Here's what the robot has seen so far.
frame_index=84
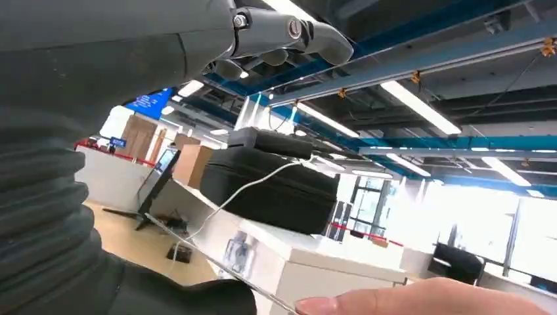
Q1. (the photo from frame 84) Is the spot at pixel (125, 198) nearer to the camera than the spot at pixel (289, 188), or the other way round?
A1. spot at pixel (289, 188)

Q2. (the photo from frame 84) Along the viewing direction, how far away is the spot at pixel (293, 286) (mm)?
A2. 324

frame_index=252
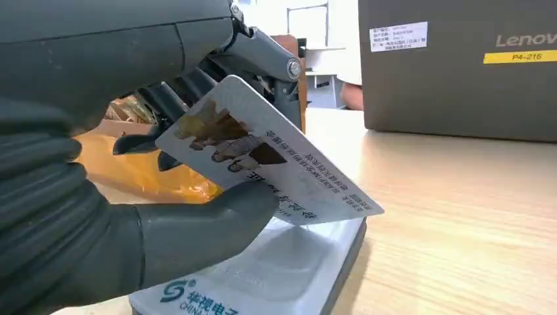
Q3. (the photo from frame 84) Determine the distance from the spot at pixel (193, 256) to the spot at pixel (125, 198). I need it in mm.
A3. 581

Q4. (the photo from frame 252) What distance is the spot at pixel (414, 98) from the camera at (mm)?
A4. 362

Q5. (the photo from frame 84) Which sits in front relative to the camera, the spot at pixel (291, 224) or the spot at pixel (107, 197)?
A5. spot at pixel (291, 224)

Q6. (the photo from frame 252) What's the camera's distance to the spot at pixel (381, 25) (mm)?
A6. 328

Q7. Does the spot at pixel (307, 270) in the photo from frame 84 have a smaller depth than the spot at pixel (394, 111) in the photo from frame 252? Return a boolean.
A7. true

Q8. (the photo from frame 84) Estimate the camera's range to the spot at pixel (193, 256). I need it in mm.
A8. 976

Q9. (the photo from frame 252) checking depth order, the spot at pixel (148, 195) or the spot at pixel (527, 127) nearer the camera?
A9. spot at pixel (148, 195)

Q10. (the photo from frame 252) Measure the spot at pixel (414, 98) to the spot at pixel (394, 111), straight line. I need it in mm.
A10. 32

